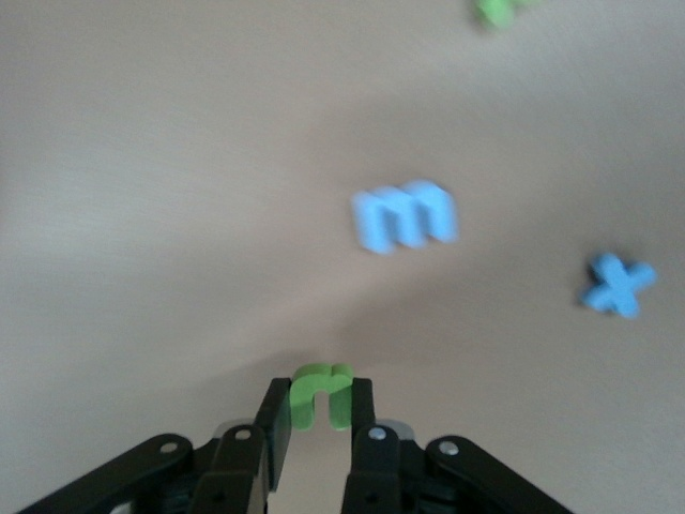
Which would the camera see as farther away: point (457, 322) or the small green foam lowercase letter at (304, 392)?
Point (457, 322) sits farther back.
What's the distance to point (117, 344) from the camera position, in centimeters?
It's roughly 19.0 centimeters from the lens.
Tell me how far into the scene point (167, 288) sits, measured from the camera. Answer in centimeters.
Close to 18.4 centimeters.
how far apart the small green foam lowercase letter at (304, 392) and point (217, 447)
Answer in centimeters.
About 4.2 centimeters apart.
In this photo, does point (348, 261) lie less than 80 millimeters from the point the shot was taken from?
No.
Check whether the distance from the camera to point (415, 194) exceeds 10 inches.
No.
